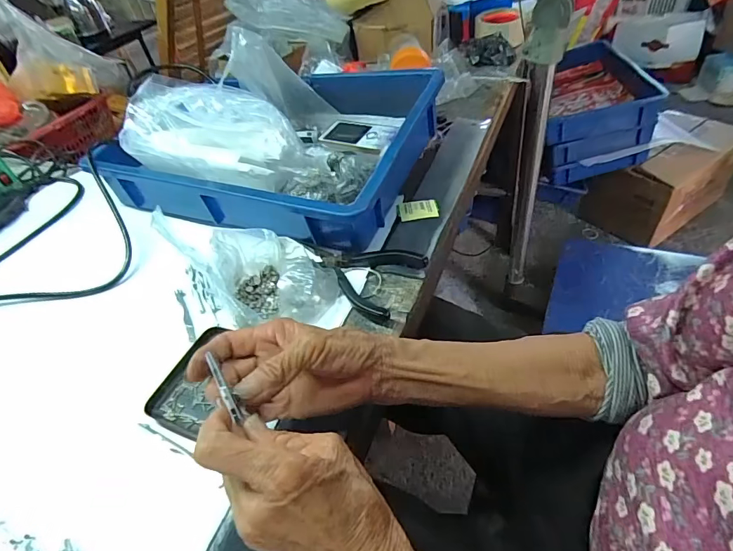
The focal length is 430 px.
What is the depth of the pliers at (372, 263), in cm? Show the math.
Opposite edges: (314, 252), (428, 258)
True span across the line of sight ≈ 11.5 cm
Span in pixels = √((428 − 314)² + (258 − 252)²) = 114 px
Distance = focal length × true span / span in pixels = 430 × 11.5 / 114 = 43.4 cm
